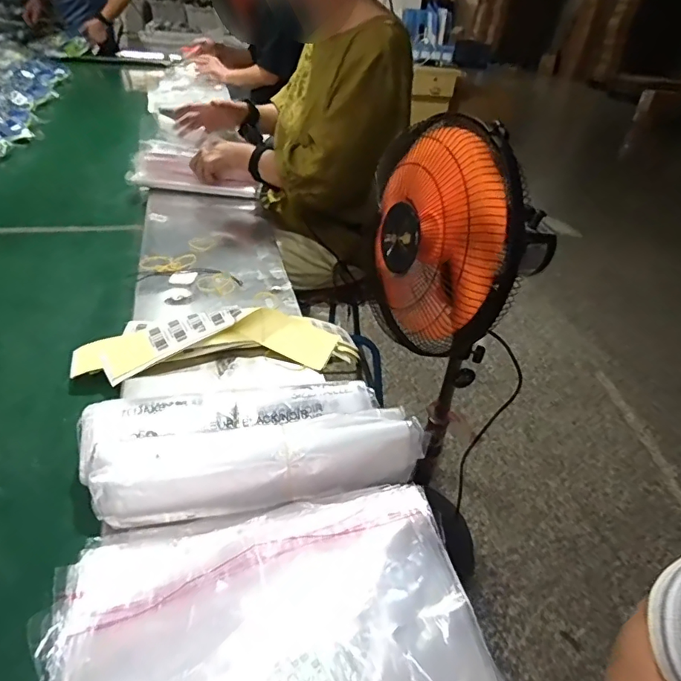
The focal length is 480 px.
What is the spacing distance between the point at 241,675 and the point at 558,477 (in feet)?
4.507

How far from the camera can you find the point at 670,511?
4.519 feet

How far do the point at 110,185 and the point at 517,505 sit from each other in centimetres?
132.4

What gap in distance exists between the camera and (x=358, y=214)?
1.079 metres

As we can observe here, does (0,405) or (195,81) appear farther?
(195,81)

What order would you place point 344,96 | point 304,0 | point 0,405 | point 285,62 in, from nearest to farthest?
point 0,405 → point 344,96 → point 304,0 → point 285,62

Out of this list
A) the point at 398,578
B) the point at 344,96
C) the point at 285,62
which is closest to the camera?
the point at 398,578

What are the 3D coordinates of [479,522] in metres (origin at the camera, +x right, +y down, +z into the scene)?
(0.369, 0.484, 1.279)

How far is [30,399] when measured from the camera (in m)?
0.560

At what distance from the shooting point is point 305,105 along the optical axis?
1.010m

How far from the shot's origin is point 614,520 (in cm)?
131.1

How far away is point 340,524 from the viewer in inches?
14.64

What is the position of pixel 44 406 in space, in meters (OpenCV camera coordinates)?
(-0.342, 0.076, 0.555)

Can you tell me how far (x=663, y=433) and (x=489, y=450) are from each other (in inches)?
26.42

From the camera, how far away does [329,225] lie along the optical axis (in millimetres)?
1100

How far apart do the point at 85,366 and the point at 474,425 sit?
1.295 meters

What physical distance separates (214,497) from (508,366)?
1556 millimetres

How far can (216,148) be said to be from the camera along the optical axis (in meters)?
1.032

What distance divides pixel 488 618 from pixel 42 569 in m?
0.963

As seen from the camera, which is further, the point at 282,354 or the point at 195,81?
the point at 195,81

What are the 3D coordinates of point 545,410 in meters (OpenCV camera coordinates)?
(0.709, 0.240, 1.662)

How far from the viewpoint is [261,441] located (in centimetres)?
43.0

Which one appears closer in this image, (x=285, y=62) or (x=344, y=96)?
(x=344, y=96)
